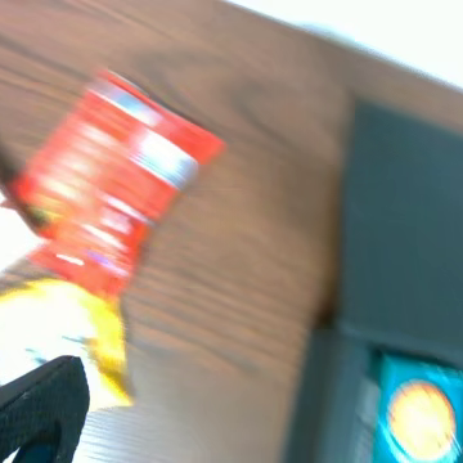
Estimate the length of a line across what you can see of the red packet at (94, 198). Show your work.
Real size ≈ 16.1 cm
Opposite edges: (47, 265), (160, 106)
Size in pixels = √((160 − 47)² + (265 − 106)²) = 195 px
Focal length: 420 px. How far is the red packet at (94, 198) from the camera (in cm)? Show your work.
Distance from the camera = focal length × real size / size in pixels = 420 × 16.1 / 195 = 34.7 cm
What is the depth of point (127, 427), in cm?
33.4
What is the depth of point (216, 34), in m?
0.416
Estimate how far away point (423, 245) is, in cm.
37.8
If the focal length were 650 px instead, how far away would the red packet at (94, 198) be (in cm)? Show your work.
Distance from the camera = focal length × real size / size in pixels = 650 × 16.1 / 195 = 53.7 cm
